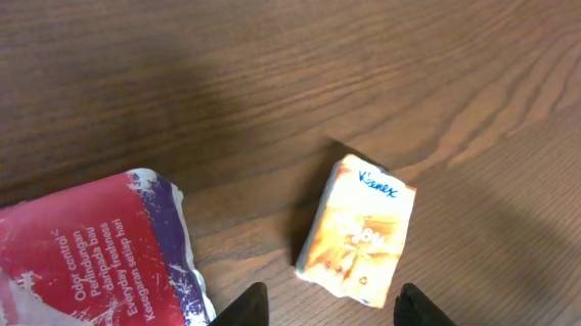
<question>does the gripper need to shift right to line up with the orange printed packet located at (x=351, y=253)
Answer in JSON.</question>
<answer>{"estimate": true}</answer>
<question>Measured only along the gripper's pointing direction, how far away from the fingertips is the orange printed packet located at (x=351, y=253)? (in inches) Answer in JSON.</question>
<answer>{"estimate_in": 2.5}</answer>
